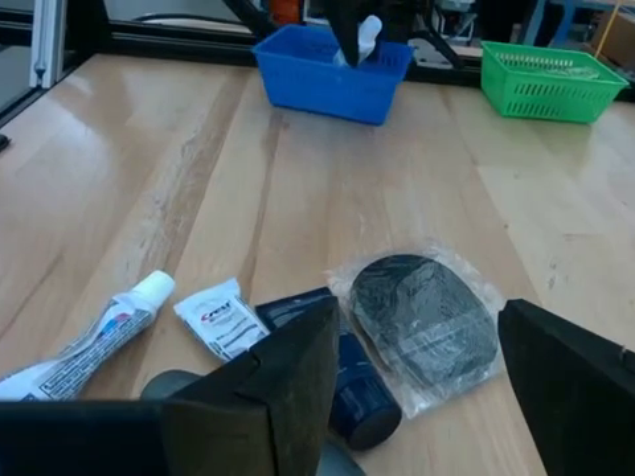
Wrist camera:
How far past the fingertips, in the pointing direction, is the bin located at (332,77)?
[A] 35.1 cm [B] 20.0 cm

A

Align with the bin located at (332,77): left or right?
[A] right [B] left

B

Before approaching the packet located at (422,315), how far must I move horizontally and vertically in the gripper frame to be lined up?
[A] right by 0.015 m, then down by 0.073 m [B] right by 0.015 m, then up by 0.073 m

A

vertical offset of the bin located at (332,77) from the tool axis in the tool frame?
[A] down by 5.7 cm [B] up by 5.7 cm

B

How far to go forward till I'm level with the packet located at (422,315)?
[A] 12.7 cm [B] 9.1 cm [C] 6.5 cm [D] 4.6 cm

A

